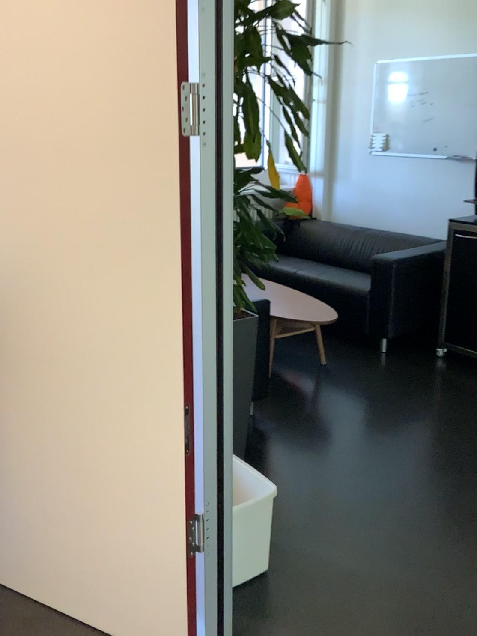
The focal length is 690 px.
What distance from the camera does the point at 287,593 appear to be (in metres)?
2.33

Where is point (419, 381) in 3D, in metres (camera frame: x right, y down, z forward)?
(1.07, 0.38, 4.11)

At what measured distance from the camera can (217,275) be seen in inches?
75.8

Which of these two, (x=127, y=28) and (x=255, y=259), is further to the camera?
(x=255, y=259)

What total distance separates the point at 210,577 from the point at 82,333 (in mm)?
824

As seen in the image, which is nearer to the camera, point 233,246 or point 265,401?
point 233,246

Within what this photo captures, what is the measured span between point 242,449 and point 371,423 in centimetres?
89

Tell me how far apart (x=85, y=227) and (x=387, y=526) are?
66.2 inches

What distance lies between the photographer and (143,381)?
5.99 ft

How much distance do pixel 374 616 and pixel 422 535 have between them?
504mm

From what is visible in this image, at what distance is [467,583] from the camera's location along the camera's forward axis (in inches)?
93.2

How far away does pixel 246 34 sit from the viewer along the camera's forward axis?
245 cm

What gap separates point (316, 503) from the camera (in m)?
2.84

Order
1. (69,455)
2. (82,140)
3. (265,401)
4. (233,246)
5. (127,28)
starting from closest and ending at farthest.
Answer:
(127,28), (82,140), (69,455), (233,246), (265,401)

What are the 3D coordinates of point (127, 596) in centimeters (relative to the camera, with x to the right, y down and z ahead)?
(-33, 82, 207)

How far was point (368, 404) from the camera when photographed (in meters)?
3.80

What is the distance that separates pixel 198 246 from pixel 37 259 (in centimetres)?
49

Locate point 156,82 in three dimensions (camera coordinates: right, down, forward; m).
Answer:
(-0.19, -0.55, 1.58)

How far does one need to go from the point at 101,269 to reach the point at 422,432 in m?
2.21

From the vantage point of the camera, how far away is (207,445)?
77.9 inches

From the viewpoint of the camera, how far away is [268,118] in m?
2.61

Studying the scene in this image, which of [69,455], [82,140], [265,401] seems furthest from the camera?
[265,401]

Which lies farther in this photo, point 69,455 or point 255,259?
point 255,259
